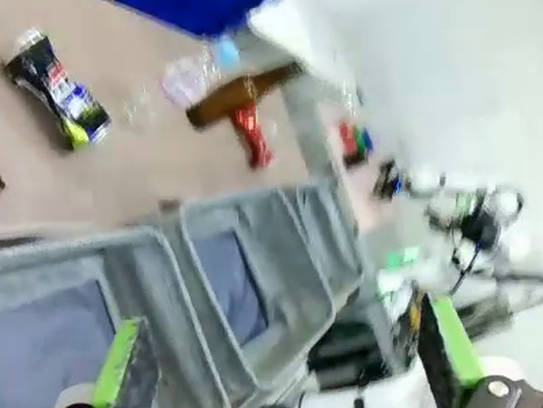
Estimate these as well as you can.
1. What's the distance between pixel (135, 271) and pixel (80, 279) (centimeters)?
5.6 centimeters
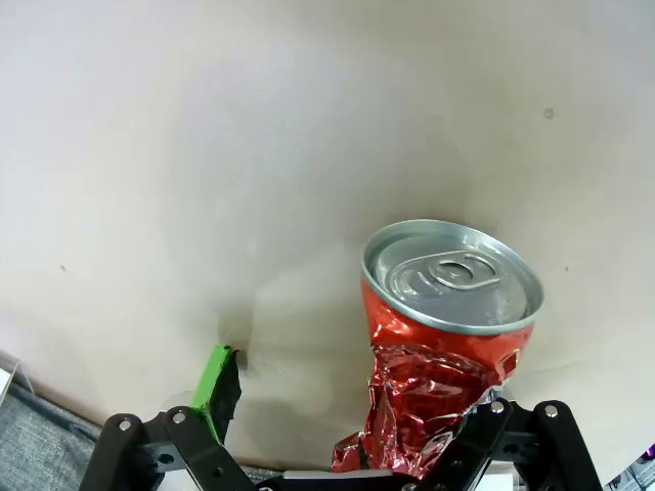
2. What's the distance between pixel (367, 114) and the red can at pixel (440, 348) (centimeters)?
7.2 centimeters
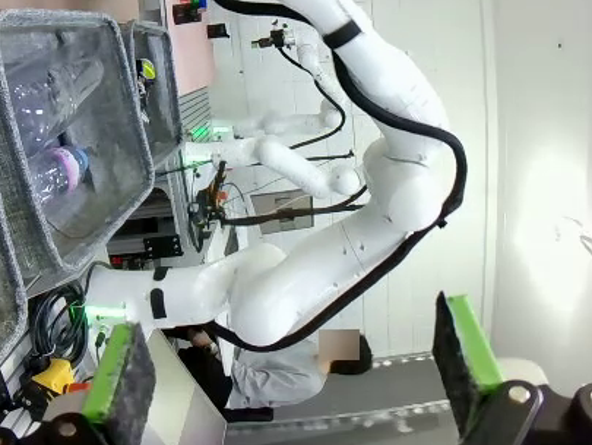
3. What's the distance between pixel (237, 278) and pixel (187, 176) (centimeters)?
103.9 centimeters
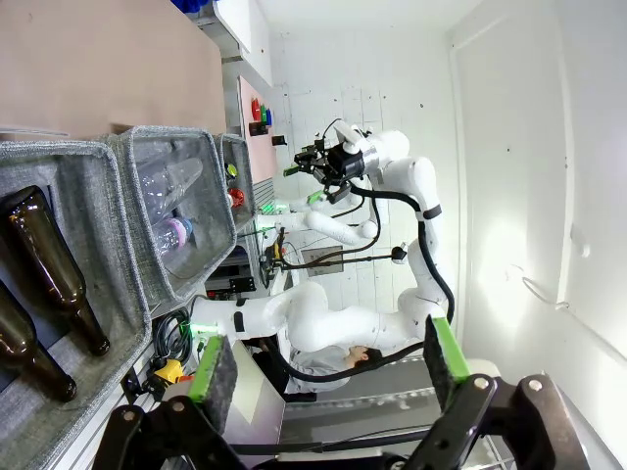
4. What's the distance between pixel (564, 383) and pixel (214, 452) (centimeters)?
280.1 centimeters
